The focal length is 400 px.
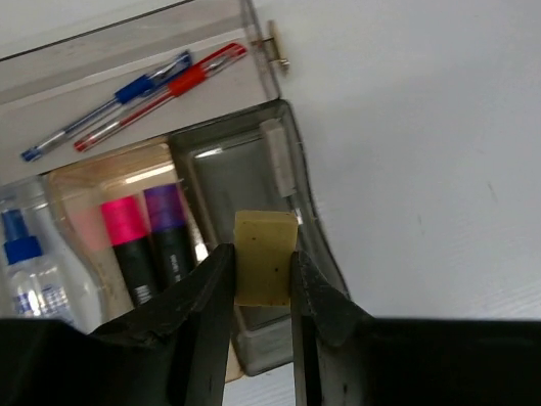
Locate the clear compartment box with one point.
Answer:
(227, 156)

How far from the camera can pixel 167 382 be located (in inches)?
2.46

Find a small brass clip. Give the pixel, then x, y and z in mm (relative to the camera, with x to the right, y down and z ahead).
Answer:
[277,44], at (5, -107, 273)

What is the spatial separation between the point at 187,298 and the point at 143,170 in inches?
9.24

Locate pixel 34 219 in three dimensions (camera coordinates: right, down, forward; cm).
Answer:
(-18.0, 1.3, 30.6)

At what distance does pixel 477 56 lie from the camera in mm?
318

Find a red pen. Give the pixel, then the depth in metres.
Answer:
(161,95), 0.305 metres

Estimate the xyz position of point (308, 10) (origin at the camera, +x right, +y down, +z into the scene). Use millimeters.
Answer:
(30, -150, 316)

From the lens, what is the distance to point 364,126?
1.041 ft

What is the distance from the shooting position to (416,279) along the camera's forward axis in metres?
0.319

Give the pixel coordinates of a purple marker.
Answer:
(169,230)

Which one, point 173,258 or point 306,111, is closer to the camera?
point 173,258

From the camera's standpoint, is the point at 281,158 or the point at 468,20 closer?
the point at 281,158

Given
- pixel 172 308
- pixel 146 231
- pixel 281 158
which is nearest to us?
pixel 172 308

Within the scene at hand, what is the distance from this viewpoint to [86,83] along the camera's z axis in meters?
0.310

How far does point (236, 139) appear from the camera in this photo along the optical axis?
30.9cm

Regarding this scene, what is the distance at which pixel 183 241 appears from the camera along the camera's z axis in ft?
0.979

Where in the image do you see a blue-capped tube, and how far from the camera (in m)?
(25, 264), 0.285 m

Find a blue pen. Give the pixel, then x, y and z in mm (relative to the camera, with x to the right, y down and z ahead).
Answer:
(104, 110), at (-126, -70, 307)

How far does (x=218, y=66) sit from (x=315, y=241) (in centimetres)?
15.1

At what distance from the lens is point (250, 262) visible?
5.49 inches

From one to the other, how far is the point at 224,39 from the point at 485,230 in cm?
25.7

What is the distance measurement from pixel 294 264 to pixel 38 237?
0.256 meters
